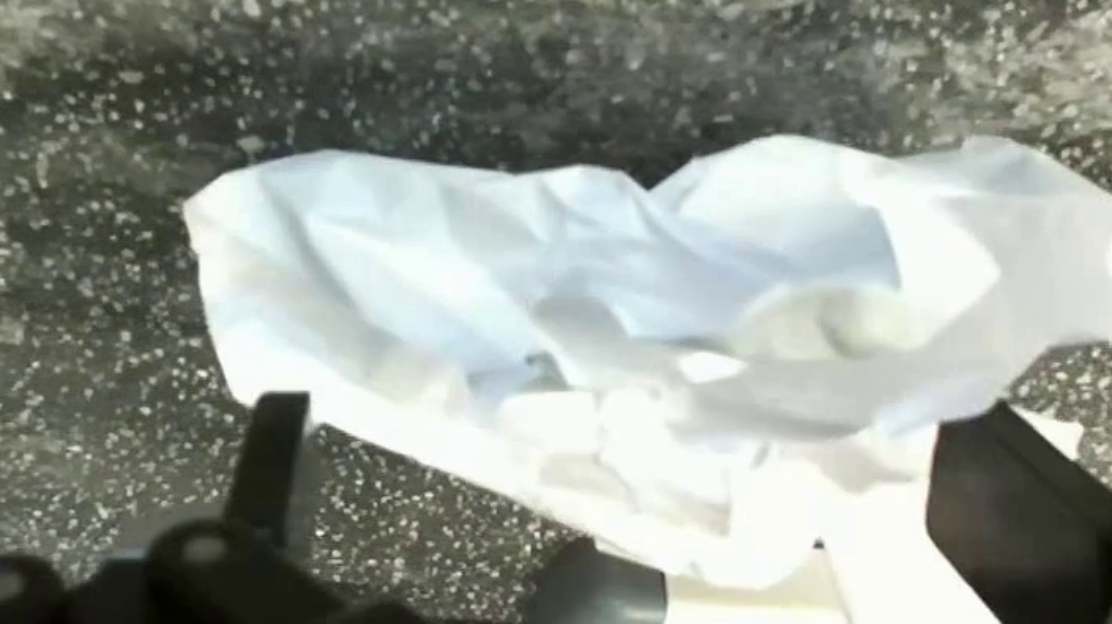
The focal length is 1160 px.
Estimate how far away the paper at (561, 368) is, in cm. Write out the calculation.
Actual size ≈ 12.0 cm
Opposite edges: (227, 380), (1043, 352)
Apparent size = √((1043 − 227)² + (380 − 352)²) = 816 px
Depth = focal length × actual size / apparent size = 1160 × 12.0 / 816 = 17.1 cm
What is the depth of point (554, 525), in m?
0.282
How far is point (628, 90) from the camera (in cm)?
19.1
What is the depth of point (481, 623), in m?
0.315
